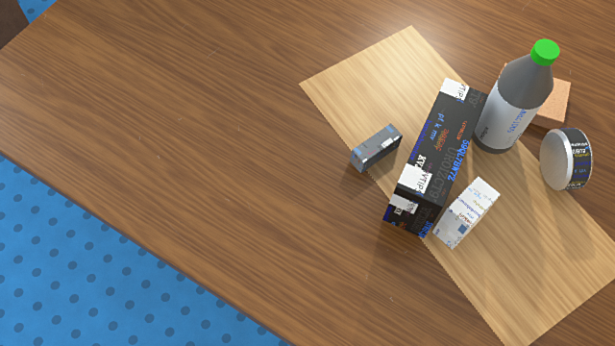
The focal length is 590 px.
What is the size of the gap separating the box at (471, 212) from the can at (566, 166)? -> Roughly 10.8 cm.
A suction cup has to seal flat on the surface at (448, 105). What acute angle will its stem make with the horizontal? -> Roughly 90 degrees.
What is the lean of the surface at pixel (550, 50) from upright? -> Roughly 90 degrees.
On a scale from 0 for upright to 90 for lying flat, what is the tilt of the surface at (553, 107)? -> Roughly 90 degrees.
